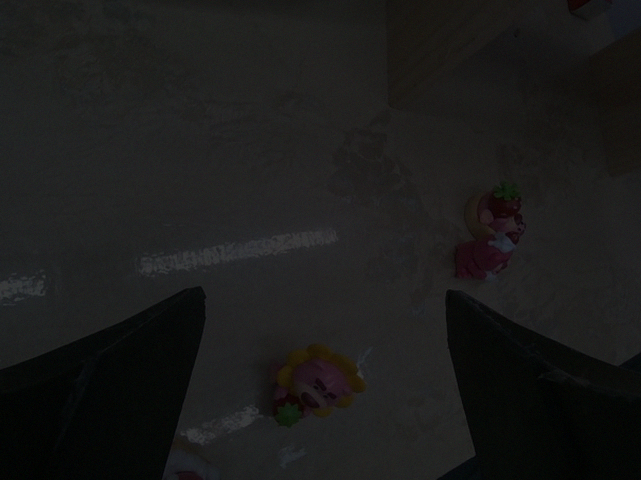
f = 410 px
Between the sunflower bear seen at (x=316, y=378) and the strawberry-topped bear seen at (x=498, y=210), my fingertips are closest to the sunflower bear.
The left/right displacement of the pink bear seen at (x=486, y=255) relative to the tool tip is 14 cm right.
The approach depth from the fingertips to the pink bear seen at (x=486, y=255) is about 15 cm.
